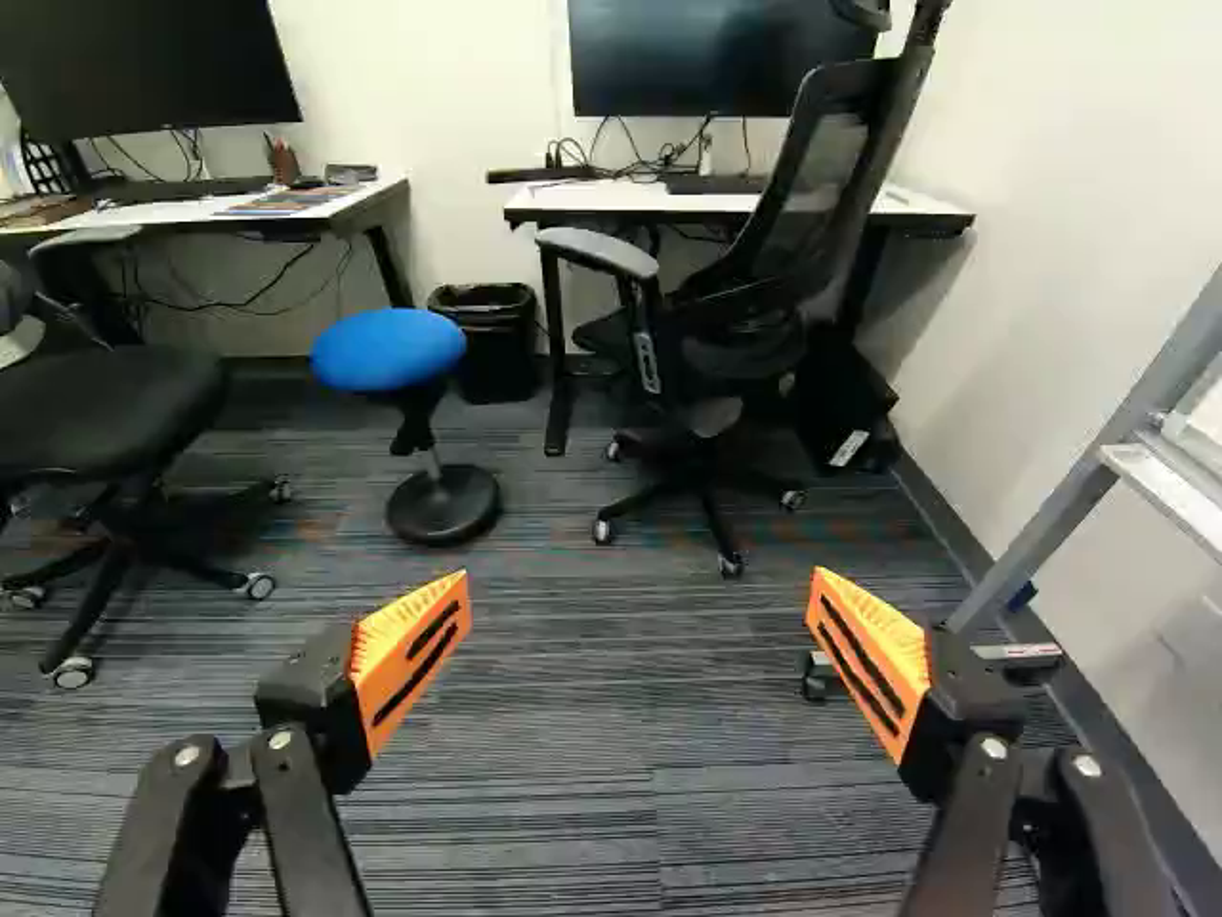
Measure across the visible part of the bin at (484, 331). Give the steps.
Actual span ≈ 47.1 cm
Endpoints: (481, 283), (489, 403)
Apparent span = √((489 - 481)² + (403 - 283)²) = 120 px
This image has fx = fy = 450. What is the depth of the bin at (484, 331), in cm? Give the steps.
Distance from the camera = focal length × actual span / apparent span = 450 × 47.1 / 120 = 176.6 cm
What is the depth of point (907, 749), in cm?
11.7
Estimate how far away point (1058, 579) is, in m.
0.976
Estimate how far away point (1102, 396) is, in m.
0.904
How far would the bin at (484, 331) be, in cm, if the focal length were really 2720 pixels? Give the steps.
Distance from the camera = focal length × actual span / apparent span = 2720 × 47.1 / 120 = 1067.6 cm
